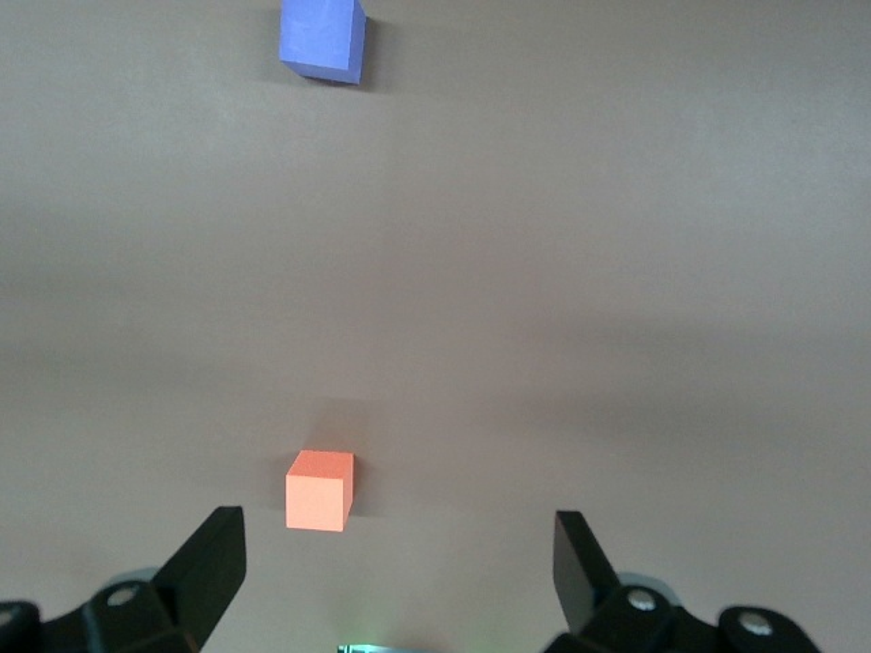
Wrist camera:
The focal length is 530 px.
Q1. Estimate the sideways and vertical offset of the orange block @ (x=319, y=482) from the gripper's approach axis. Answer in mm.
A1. left: 110; down: 144

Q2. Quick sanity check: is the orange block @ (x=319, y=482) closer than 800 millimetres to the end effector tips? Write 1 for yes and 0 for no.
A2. 1

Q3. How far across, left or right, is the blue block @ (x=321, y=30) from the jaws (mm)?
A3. left: 84

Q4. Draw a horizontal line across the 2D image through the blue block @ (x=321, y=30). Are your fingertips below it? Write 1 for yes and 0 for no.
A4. 1

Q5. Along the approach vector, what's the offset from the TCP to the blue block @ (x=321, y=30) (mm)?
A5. 306

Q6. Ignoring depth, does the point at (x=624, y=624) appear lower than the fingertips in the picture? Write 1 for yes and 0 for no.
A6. 1

